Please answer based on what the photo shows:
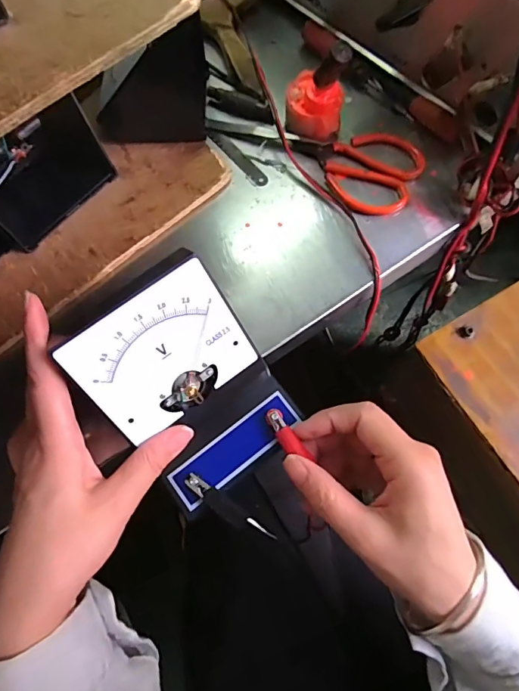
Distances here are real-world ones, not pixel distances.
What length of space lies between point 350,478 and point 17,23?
0.325 meters

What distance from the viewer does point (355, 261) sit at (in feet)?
1.092

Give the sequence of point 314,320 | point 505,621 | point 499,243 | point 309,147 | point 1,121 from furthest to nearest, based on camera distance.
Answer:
point 499,243
point 309,147
point 314,320
point 505,621
point 1,121

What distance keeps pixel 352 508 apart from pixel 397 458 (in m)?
0.037

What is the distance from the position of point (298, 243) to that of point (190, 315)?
13.2 cm

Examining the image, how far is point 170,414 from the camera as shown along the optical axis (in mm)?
269

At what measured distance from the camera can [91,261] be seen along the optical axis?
338mm

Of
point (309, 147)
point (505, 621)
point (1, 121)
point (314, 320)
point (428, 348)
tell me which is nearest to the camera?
point (1, 121)

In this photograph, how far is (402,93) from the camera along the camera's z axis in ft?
1.242

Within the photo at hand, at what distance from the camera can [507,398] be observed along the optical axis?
16.31 inches

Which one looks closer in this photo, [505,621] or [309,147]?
[505,621]

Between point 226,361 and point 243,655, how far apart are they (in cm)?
29.8

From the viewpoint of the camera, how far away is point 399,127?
0.378 meters

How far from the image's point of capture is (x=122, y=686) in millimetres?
253

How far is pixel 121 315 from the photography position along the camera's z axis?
235 mm

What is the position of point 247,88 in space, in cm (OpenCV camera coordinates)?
(-1.1, -23.3, 38.5)

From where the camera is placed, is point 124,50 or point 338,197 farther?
point 338,197

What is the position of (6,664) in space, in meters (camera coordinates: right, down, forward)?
(-0.113, 0.142, 0.200)

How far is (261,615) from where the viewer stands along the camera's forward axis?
0.414 metres

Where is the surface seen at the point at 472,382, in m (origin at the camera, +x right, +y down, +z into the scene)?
(0.202, 0.035, 0.419)

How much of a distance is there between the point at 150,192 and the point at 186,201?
3.2 centimetres

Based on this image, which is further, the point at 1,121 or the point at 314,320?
the point at 314,320

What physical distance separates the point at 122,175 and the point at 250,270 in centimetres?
14.1
